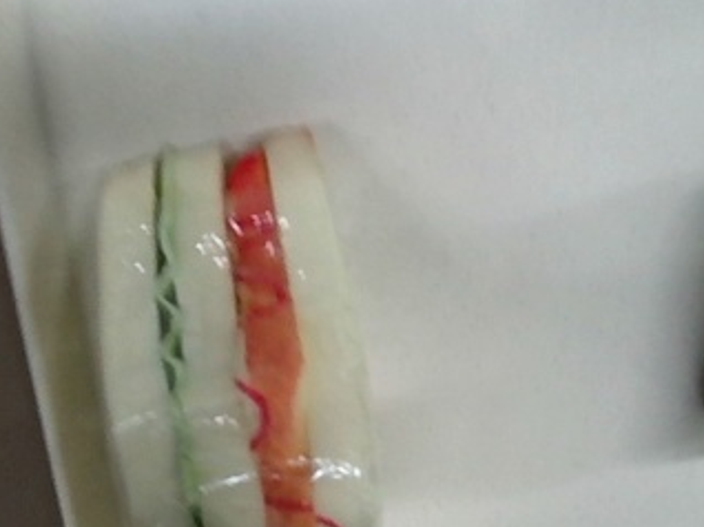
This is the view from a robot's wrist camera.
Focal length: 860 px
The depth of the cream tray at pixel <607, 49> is 20.0 centimetres.
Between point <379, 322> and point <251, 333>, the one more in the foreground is point <251, 333>.
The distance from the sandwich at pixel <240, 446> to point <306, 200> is 5.2 centimetres.
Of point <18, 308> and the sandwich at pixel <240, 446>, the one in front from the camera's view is the sandwich at pixel <240, 446>.
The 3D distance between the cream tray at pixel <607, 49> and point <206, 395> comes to 12.1 centimetres.
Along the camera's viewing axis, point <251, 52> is 19.0 centimetres out.
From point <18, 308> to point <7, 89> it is 5.0 centimetres.
